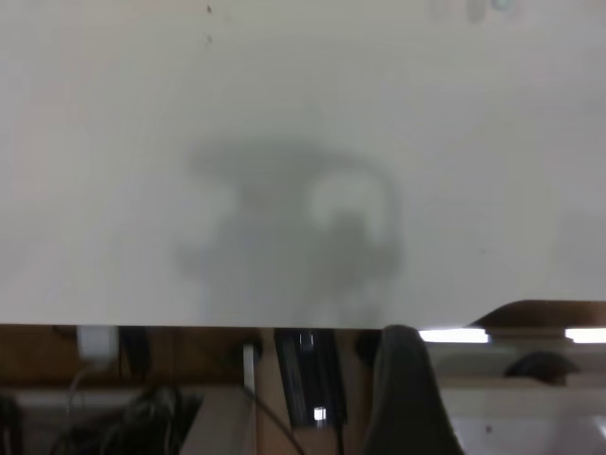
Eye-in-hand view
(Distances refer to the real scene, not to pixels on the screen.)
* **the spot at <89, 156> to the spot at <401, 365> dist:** 379 millimeters
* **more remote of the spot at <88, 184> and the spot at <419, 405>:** The spot at <88, 184>
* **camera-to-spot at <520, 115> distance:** 419 millimeters
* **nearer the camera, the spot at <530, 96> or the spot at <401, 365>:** The spot at <401, 365>
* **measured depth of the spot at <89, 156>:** 428 millimeters
